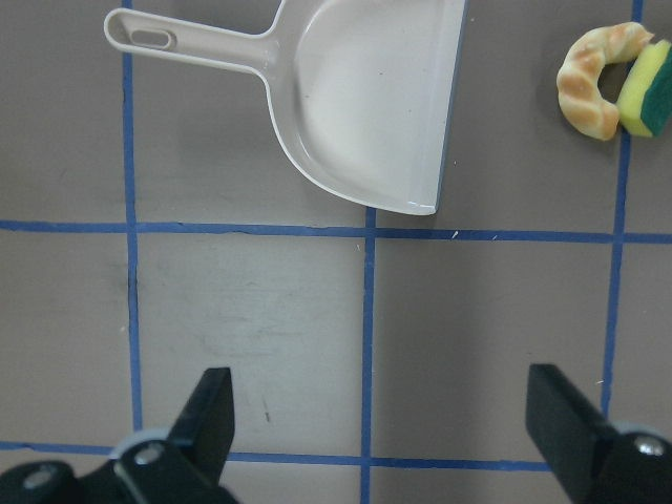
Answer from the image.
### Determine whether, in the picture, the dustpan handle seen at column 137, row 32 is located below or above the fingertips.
above

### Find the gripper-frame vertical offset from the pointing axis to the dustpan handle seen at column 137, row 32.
up: 0.166 m

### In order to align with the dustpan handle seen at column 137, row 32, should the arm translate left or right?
left

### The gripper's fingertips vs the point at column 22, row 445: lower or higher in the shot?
higher

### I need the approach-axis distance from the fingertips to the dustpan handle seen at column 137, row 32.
around 0.284 m

